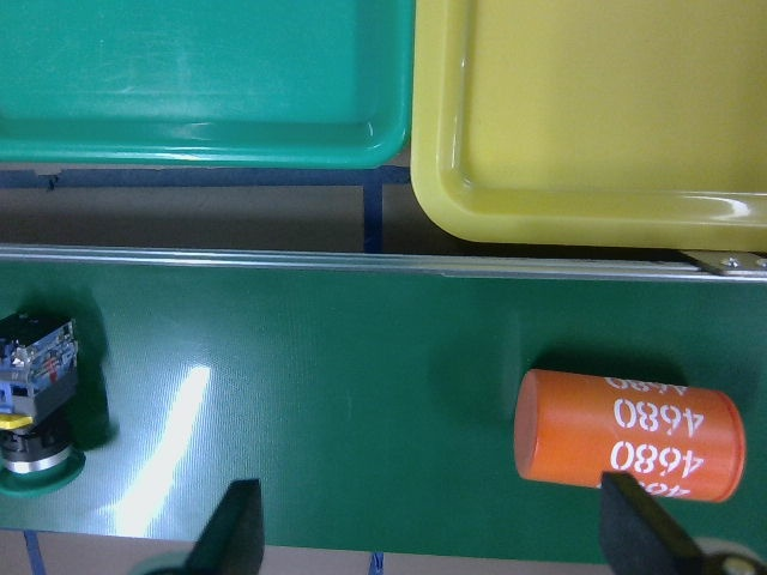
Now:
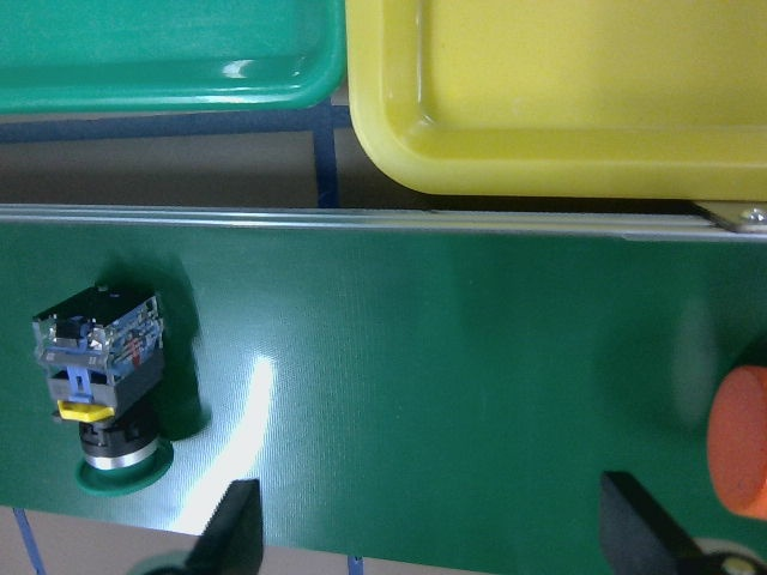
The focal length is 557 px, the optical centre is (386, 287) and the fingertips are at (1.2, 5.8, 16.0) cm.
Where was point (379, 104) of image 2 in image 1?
[435, 167]
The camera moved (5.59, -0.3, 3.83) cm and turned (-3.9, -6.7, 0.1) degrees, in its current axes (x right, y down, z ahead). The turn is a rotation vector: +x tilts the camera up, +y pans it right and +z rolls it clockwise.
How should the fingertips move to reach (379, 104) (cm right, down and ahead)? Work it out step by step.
Same point in image 1: (435, 167)
Lens distortion: small
Corrected for the turn = (435, 167) rotated by (3.9, 6.7, -0.1) degrees = (503, 124)
Disparity in x = 503 - 379 = 124 px
Pixels from centre = 503 - 386 = 117 px
Depth = (focal length * move right - pixels from centre * move ahead) / disparity = (557 * 5.59 - 117 * 3.83) / 124 = (3113.63 - 448.11) / 124 = 2665.52 / 124 = 21.5 cm
Right of the camera = (x - centre x) * depth / focal length = (379 - 386) * 21.5 / 557 = -0.3 cm
Down from the camera = (y - centre y) * depth / focal length = (104 - 287) * 21.5 / 557 = -7.1 cm
Offset = (right, down, depth) - fingertips = (-0.3, -7.1, 21.5) - (1.2, 5.8, 16.0) = (-1.5, -12.9, 5.5) cm
Would closing now pinch that exact spot? no
